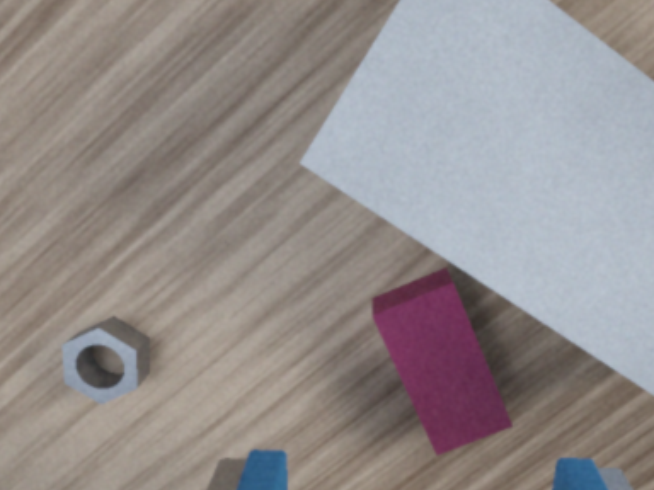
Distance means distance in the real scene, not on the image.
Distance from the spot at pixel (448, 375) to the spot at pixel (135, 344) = 8 centimeters
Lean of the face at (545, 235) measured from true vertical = 90 degrees
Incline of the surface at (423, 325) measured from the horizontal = 0 degrees
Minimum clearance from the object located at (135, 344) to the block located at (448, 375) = 6 centimeters
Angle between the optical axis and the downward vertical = 13 degrees
